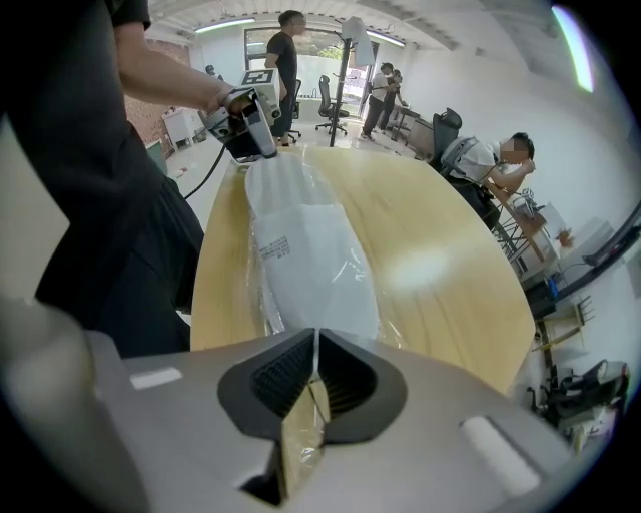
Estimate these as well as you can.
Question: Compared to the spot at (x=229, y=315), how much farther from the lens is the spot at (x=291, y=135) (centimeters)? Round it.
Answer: 202 cm more distance.

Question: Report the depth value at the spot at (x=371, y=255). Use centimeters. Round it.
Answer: That's 18 cm.

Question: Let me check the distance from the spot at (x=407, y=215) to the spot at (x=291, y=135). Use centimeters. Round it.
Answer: Roughly 279 cm.

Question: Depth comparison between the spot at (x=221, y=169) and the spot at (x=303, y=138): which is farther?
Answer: The more distant is the spot at (x=303, y=138).

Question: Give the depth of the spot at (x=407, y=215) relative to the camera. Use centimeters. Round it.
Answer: Estimated at 23 cm.

